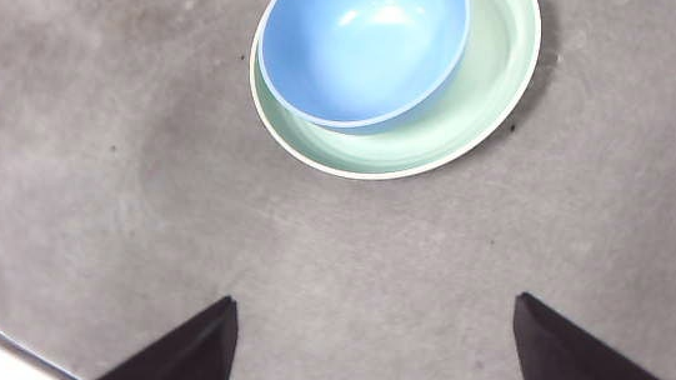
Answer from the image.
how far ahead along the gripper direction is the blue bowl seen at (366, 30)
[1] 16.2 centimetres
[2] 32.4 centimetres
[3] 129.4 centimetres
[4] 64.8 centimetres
2
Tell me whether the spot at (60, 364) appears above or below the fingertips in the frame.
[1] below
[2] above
1
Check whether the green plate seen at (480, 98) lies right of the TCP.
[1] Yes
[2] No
1
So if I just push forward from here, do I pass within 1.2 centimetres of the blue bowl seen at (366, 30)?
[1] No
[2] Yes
1
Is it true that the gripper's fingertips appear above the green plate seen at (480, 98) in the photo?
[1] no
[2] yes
1
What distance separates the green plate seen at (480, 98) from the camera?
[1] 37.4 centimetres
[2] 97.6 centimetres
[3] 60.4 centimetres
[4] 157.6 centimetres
1
